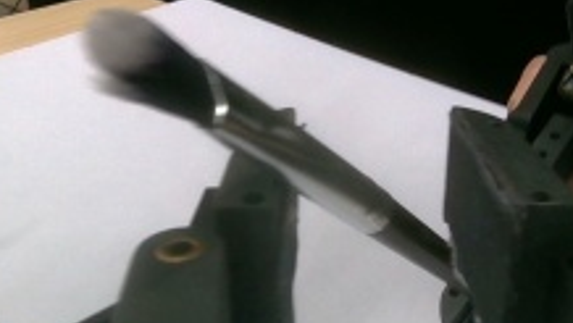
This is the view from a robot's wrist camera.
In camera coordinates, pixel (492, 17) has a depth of 89.0cm.
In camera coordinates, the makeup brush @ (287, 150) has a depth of 7.5cm.
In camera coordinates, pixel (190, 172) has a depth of 35.0cm.
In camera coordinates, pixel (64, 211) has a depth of 30.6cm.
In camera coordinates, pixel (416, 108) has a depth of 45.9cm.
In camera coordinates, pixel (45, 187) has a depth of 31.8cm.
